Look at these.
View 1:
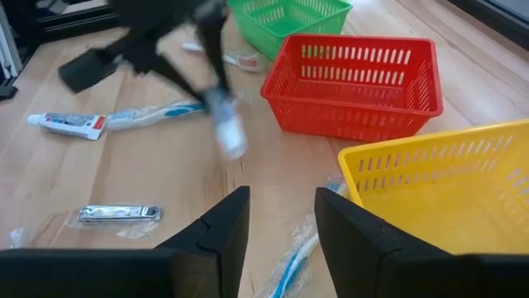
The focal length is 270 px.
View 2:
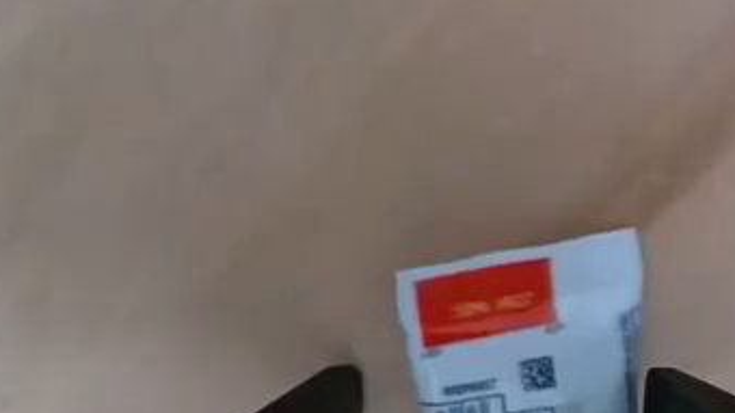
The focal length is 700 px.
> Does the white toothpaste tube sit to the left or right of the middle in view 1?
Left.
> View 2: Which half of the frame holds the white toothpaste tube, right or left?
Right.
